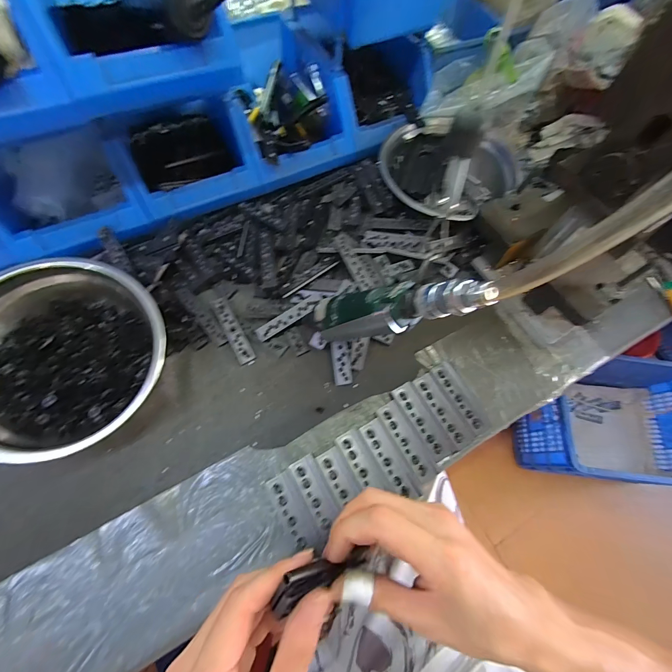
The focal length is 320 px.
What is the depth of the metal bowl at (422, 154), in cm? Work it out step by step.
Opposite edges: (379, 170), (519, 171)
True size ≈ 21.0 cm
Apparent size = √((519 - 379)² + (171 - 170)²) = 140 px
Distance = focal length · true size / apparent size = 320 · 21.0 / 140 = 48.0 cm
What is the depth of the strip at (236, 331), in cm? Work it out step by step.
Opposite edges: (215, 298), (250, 364)
True size ≈ 9.1 cm
Apparent size = √((250 - 215)² + (364 - 298)²) = 75 px
Distance = focal length · true size / apparent size = 320 · 9.1 / 75 = 38.8 cm
